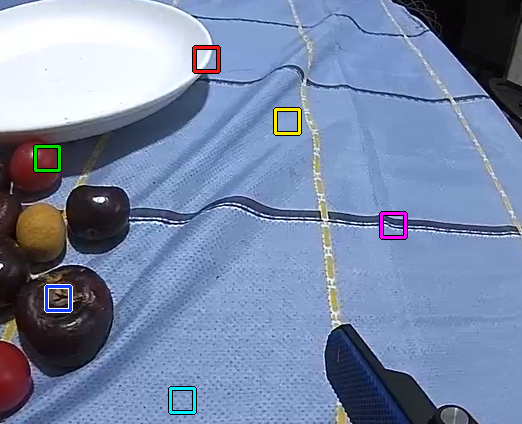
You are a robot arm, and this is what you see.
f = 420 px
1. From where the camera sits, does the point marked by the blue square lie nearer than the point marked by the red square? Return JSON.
{"result": true}
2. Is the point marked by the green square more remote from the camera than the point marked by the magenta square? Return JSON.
{"result": false}
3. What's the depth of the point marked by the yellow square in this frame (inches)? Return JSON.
{"result_in": 12.1}
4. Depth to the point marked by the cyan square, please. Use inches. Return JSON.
{"result_in": 6.1}
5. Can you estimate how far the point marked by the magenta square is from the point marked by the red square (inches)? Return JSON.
{"result_in": 6.9}
